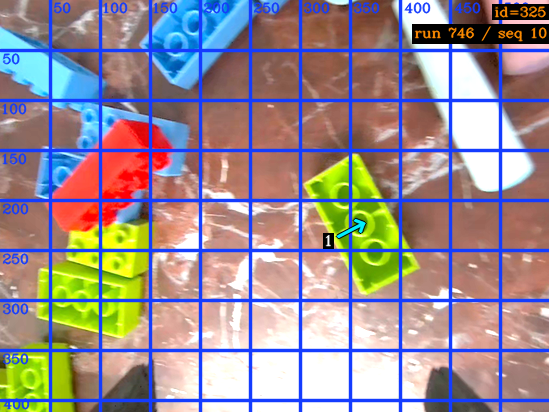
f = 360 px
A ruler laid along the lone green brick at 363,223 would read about six centimetres.
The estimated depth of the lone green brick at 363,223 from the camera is nineteen centimetres.
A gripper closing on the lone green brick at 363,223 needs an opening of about three centimetres.
